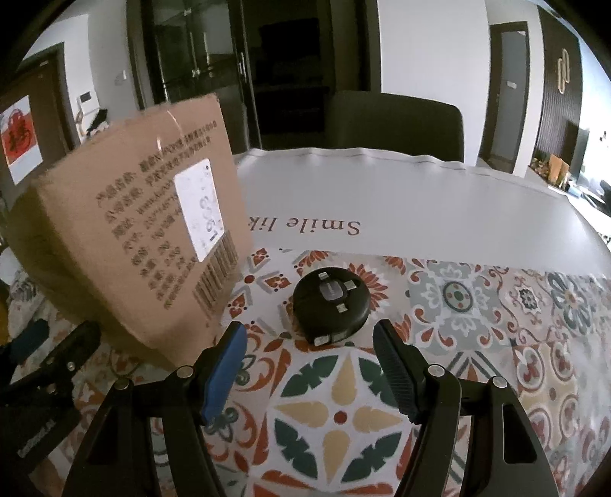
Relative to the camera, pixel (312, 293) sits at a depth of 6 in.
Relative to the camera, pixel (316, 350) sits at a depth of 6 in.
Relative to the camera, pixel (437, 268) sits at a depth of 8 in.
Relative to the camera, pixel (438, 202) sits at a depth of 11 in.
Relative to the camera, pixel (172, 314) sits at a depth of 4 in.
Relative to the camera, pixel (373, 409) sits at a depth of 5 in.
